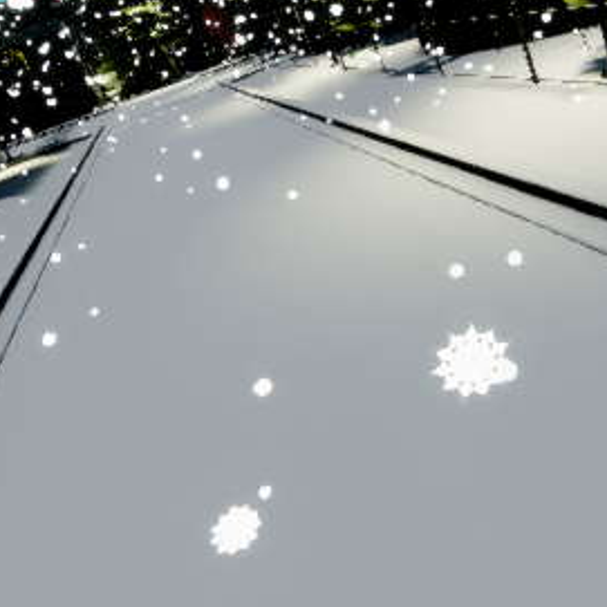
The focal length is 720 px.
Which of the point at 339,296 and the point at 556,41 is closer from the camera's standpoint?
the point at 339,296

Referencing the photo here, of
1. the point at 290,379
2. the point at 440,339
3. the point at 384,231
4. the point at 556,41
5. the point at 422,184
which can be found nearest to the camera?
the point at 440,339

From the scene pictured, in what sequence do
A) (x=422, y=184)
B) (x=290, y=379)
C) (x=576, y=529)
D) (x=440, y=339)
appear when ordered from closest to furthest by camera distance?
(x=576, y=529) < (x=440, y=339) < (x=290, y=379) < (x=422, y=184)

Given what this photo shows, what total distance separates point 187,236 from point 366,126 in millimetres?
4449

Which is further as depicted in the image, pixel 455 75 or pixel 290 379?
pixel 455 75

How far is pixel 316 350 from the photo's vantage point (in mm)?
7488

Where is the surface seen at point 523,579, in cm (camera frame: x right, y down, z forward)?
(120, 145, 405)

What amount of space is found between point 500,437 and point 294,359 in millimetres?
2856

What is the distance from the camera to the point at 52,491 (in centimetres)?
732

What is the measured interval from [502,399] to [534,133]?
25.1 feet

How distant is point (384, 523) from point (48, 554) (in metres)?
2.86

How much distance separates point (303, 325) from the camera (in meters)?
8.16

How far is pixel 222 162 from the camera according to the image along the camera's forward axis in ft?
64.6

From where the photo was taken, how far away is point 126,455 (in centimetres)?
730

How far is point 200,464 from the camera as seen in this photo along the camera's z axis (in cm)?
659

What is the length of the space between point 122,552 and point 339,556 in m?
1.89

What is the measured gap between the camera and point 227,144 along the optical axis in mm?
22308

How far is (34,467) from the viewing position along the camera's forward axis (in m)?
7.93

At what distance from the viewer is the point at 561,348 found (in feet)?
18.5

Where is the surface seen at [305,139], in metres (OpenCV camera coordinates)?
(0.07, -4.18, 18.14)

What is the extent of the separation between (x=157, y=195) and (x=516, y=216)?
39.9 ft

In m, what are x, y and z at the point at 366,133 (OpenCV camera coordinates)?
(1.34, -3.68, 15.20)

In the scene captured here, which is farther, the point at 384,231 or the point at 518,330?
the point at 384,231
